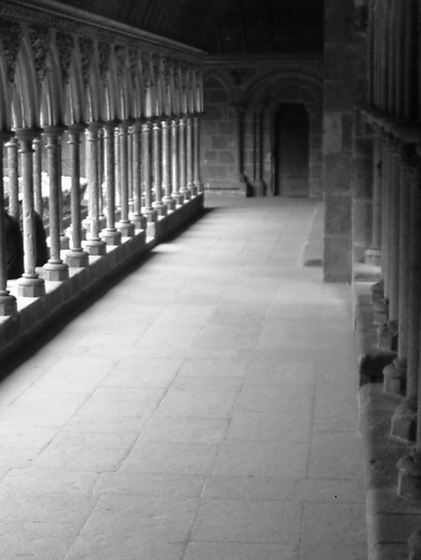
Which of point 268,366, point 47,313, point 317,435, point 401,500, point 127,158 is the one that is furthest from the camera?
point 127,158

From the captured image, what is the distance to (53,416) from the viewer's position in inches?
332

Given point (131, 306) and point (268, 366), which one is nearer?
point (268, 366)

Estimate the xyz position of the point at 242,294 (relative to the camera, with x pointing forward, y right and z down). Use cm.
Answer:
(1362, 35, 16)

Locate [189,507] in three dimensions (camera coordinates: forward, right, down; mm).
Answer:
(6481, -110, 1183)

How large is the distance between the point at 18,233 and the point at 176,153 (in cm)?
1053

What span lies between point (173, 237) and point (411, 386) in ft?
42.1

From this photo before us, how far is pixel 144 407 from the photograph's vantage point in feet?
28.3

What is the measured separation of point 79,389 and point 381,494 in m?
3.83

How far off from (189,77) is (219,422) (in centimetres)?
1693

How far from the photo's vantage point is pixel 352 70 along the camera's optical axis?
14.1m

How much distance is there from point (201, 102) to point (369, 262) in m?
13.7

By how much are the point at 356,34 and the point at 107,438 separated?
749 centimetres

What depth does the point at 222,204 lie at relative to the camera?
2596cm

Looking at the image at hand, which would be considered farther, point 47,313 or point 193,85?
point 193,85

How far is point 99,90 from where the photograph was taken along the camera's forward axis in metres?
15.5

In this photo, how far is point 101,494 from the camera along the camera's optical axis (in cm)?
672

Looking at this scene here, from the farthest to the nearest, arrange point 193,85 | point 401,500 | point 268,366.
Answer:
1. point 193,85
2. point 268,366
3. point 401,500

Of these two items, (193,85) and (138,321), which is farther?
(193,85)

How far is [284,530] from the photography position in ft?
20.1

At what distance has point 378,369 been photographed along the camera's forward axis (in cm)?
826

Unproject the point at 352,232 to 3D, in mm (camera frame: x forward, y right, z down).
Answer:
(13540, 1519, -507)

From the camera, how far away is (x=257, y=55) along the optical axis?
92.7 ft
